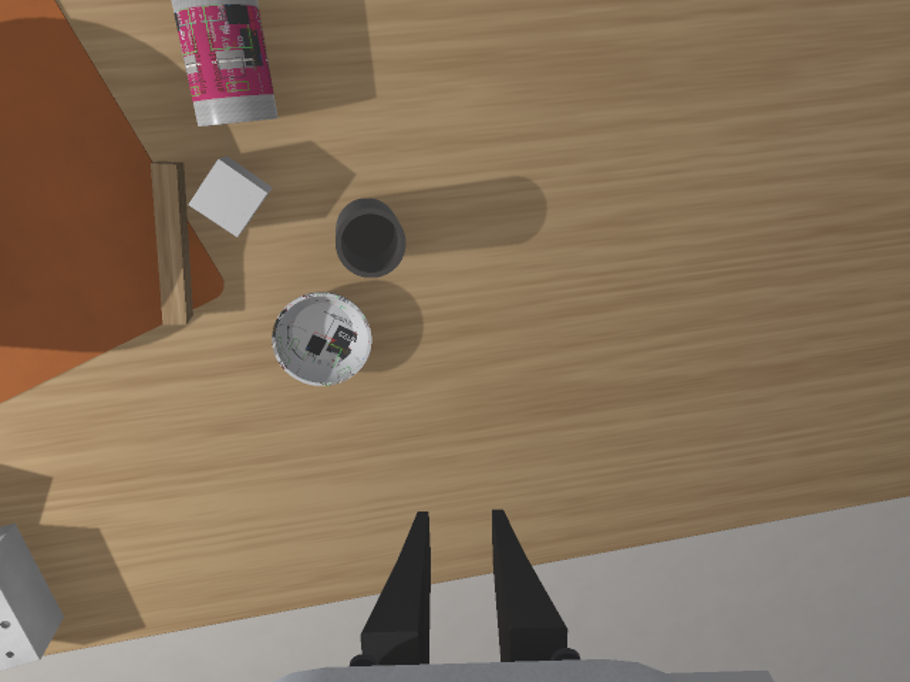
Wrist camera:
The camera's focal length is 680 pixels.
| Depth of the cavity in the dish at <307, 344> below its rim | 2.2 centimeters |
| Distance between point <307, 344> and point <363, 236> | 9.5 centimeters |
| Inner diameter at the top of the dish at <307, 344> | 6.8 centimeters |
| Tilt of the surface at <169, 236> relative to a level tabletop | 0 degrees |
